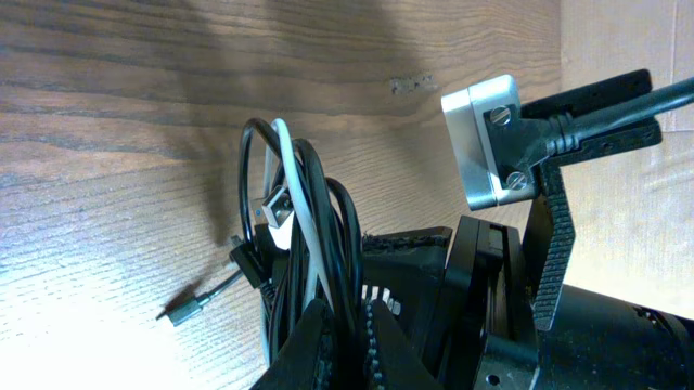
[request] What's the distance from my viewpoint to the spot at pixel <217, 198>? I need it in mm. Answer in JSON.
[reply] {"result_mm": 231}
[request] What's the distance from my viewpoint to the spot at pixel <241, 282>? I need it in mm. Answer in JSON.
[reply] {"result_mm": 248}
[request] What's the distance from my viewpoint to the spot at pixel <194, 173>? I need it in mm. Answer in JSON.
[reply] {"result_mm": 220}
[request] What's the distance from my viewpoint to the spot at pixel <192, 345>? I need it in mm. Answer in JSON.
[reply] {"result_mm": 226}
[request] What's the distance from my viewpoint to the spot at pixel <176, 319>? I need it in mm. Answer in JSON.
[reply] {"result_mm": 217}
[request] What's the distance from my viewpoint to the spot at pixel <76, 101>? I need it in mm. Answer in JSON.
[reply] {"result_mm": 176}
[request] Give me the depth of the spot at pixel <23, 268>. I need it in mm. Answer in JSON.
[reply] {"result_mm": 167}
